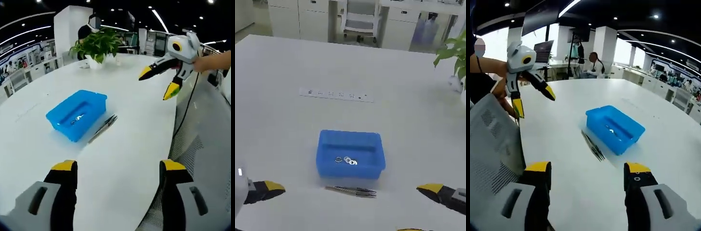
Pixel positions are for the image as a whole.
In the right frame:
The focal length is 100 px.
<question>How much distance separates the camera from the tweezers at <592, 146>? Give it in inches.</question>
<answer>About 10.8in from the camera.</answer>
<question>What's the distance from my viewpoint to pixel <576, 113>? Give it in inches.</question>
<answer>About 16.1in from the camera.</answer>
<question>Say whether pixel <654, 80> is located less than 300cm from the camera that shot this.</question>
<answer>yes</answer>
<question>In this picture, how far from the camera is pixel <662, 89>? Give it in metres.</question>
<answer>Looks like 1.957m.</answer>
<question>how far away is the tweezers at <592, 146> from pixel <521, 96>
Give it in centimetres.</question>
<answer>Approximately 49.2cm.</answer>
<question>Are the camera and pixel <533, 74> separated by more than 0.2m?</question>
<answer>yes</answer>
